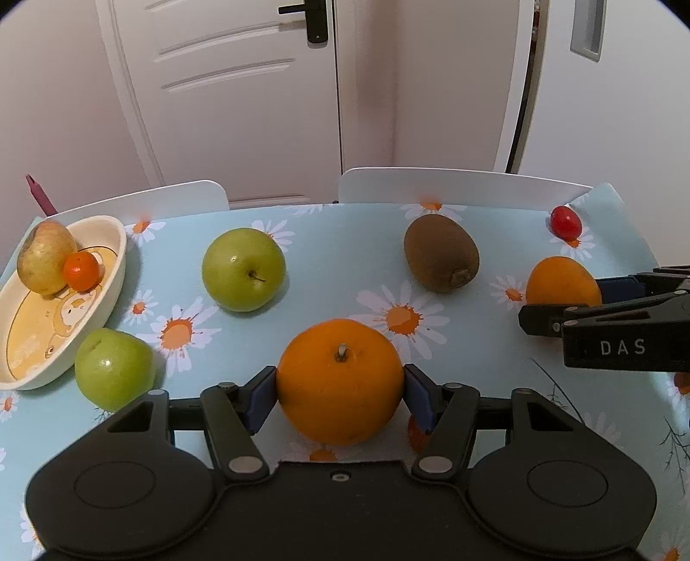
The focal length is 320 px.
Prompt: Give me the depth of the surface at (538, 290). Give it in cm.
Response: about 17.6 centimeters

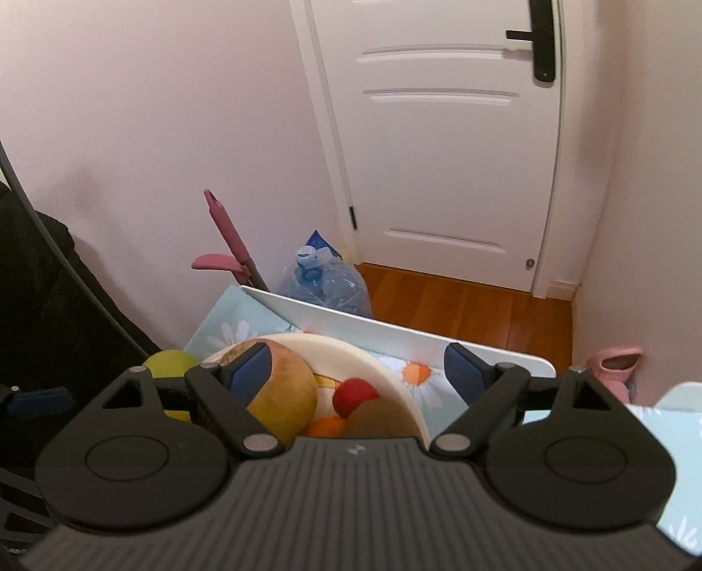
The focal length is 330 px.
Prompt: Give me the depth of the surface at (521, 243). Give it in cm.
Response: about 107.7 centimeters

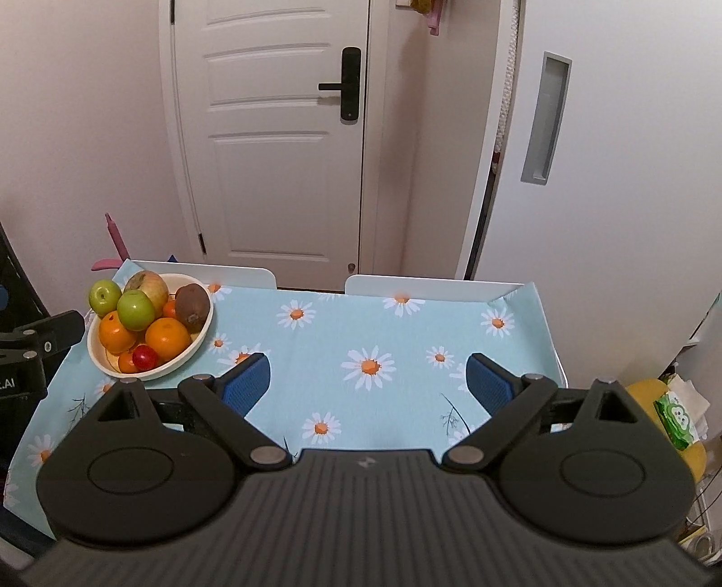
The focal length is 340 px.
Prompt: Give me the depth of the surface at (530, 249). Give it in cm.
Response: about 51.8 centimeters

